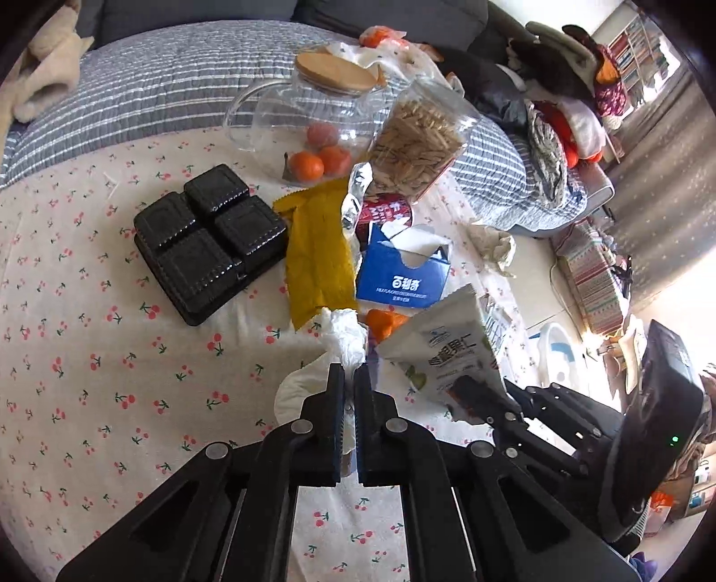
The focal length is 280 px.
> Estimate depth: pixel (227, 393).
18.2cm
> What's the depth to pixel (239, 184)?
21.5cm
> Find the depth of pixel (496, 233).
34.8cm
